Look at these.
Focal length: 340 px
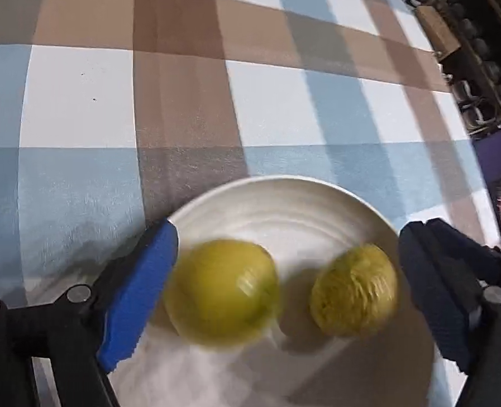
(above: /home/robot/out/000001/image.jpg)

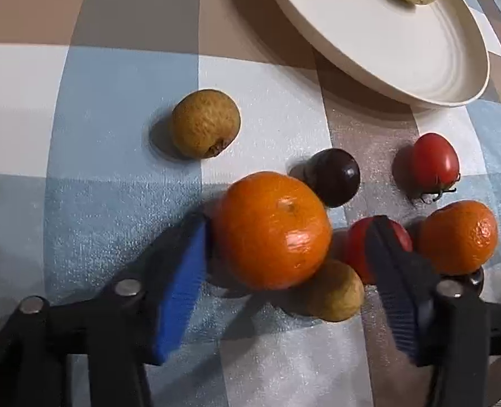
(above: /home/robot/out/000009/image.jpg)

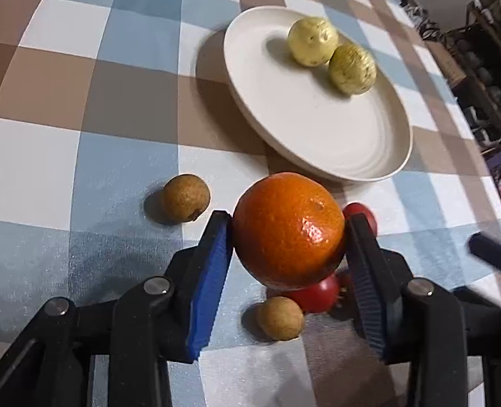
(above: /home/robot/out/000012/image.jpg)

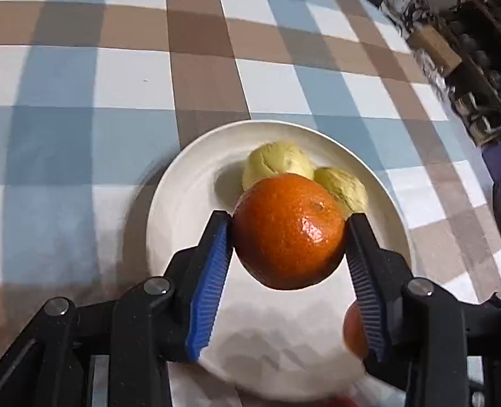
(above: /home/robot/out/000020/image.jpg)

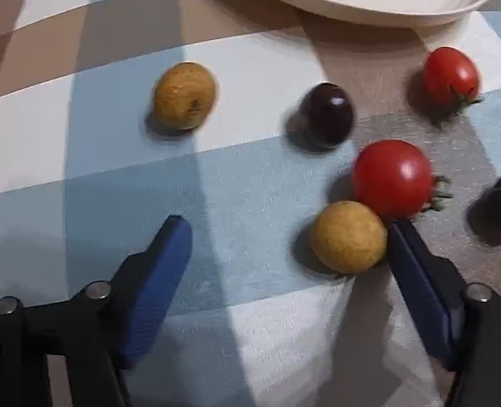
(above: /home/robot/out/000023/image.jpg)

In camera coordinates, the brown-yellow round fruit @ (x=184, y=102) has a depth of 5.1 inches.
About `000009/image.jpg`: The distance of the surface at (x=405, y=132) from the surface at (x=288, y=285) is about 4.9 inches.
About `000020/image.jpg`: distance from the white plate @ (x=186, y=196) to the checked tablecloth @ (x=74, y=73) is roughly 5.4 inches
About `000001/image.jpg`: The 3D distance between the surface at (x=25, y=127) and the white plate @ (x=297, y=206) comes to 5.8 inches.
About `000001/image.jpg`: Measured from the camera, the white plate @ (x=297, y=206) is 7.1 inches away.
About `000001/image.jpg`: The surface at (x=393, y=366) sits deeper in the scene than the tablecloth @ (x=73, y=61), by 1.1 inches.
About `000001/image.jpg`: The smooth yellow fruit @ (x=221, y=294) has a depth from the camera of 5.0 inches.
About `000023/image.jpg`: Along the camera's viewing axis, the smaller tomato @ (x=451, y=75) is 4.9 inches out.
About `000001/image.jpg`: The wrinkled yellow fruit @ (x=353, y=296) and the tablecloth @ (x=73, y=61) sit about 7.5 inches from each other.
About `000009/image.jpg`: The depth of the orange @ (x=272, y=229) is 4.2 inches.
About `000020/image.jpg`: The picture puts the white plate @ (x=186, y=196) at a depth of 8.8 inches.
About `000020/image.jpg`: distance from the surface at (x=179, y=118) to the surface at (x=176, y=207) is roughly 3.2 inches
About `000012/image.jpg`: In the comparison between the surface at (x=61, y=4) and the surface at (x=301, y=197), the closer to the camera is the surface at (x=301, y=197).
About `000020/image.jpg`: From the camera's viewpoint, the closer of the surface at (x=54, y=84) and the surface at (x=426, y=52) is the surface at (x=54, y=84).
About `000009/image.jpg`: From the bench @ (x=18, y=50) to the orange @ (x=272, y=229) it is 5.6 inches.
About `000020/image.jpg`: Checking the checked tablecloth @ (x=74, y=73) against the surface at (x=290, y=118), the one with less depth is the checked tablecloth @ (x=74, y=73).
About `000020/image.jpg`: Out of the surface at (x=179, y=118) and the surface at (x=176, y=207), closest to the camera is the surface at (x=176, y=207).
